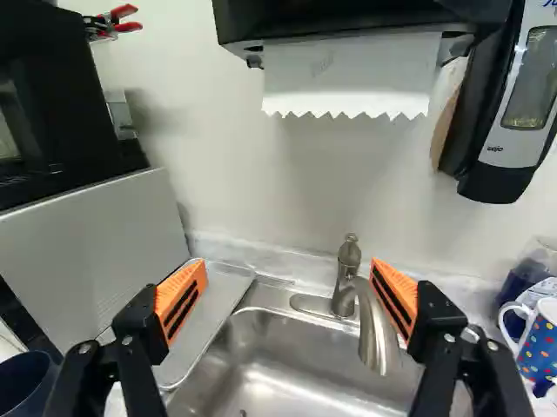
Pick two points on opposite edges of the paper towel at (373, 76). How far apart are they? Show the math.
True size ~ 19.7 cm
Edge pixels: (265, 76), (433, 76)
Size in pixels = 433 - 265 = 168 px
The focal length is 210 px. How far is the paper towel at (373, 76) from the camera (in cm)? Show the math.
Distance from the camera = focal length * true size / size in pixels = 210 * 19.7 / 168 = 24.6 cm
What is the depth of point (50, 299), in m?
0.347
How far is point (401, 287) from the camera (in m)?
0.137
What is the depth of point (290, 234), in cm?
59.7
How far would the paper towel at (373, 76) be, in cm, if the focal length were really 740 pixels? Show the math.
Distance from the camera = focal length * true size / size in pixels = 740 * 19.7 / 168 = 86.8 cm
